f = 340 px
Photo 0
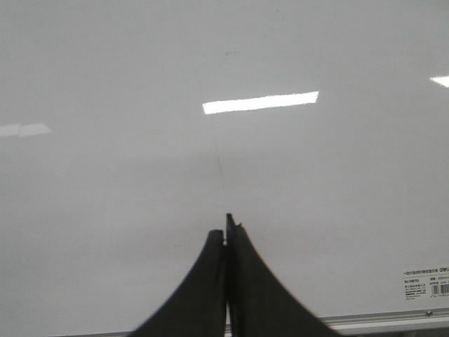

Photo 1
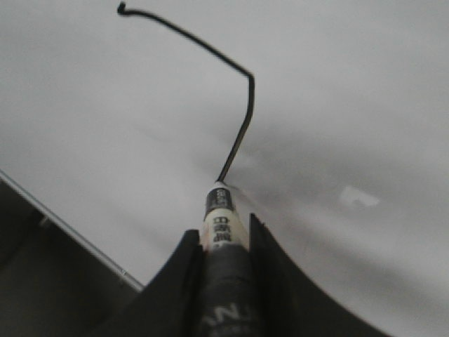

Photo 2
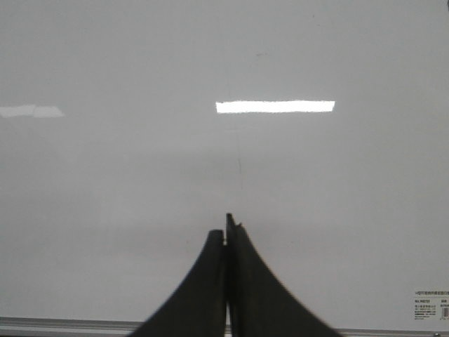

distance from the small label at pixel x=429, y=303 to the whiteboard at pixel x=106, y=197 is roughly 30.5 cm
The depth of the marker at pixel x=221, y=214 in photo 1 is 13.5 cm.
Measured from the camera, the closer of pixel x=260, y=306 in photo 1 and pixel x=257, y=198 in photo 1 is pixel x=260, y=306 in photo 1.
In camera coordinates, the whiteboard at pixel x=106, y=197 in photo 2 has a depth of 32.3 cm.
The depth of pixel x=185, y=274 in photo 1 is 8.4 cm.
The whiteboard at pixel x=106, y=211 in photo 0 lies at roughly 32.0 cm from the camera.
